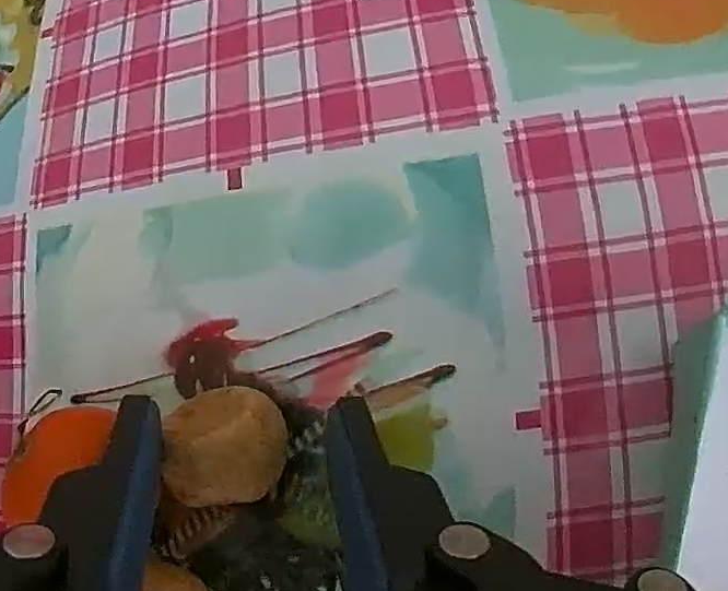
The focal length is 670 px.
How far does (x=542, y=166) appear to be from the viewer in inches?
5.50

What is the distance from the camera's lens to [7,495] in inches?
4.55

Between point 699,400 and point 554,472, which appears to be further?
point 554,472

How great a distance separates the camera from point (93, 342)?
15.5 cm

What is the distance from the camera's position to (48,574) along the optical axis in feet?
0.216

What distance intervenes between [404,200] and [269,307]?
3.8cm

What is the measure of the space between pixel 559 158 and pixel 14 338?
0.466 ft

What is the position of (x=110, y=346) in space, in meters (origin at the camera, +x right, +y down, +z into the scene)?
(-0.060, 0.013, 0.153)

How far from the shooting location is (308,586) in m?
0.133

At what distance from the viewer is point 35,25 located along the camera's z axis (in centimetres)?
18.7

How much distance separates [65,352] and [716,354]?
0.144 metres

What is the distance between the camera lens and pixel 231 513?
0.140 metres

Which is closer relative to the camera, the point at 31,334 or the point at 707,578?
the point at 707,578

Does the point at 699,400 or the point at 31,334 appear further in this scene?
the point at 31,334

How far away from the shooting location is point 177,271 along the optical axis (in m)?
0.154

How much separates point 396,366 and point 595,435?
44 mm

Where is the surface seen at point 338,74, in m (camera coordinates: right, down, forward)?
(-0.005, -0.052, 0.155)
